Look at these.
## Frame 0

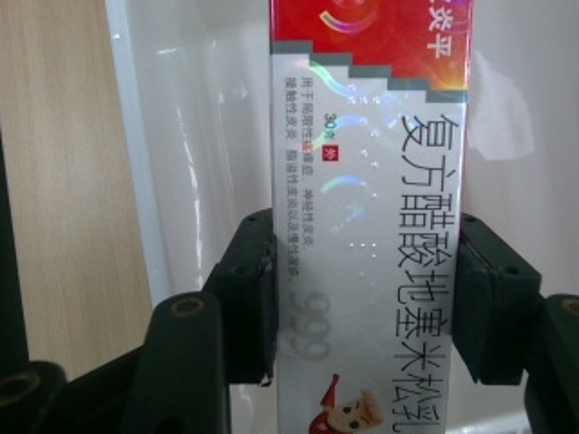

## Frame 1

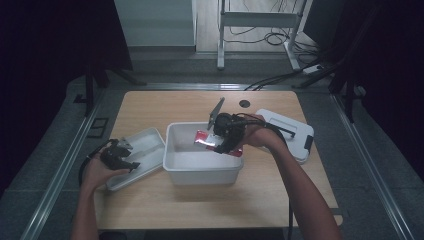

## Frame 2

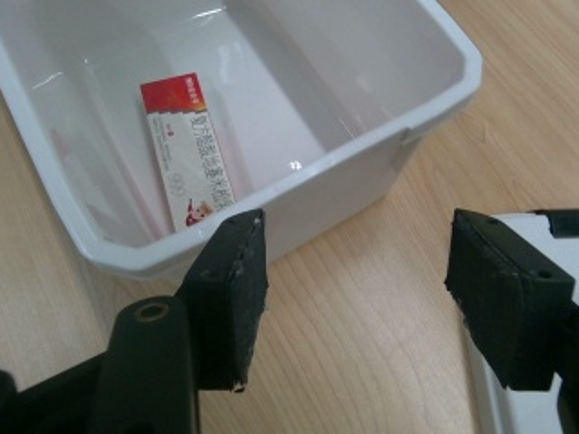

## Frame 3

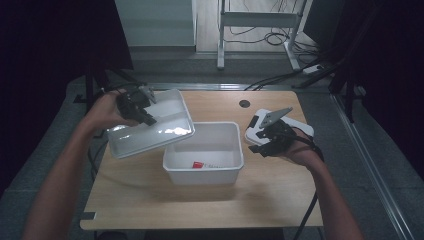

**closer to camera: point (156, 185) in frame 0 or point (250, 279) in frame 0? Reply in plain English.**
point (250, 279) in frame 0

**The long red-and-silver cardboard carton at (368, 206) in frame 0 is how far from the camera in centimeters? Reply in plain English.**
The camera is 8.1 centimetres from the long red-and-silver cardboard carton at (368, 206) in frame 0.

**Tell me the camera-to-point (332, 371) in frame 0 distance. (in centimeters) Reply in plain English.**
About 8.6 centimetres from the camera.

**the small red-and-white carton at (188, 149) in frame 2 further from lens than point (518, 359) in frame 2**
yes

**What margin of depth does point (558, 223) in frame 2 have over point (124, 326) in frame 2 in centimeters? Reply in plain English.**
Just about 17.9 centimetres.

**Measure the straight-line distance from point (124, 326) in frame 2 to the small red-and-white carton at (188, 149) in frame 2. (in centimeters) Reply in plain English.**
Looks like 20.7 centimetres.

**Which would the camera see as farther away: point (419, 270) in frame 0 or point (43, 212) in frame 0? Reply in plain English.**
Point (43, 212) in frame 0 is the farther one.

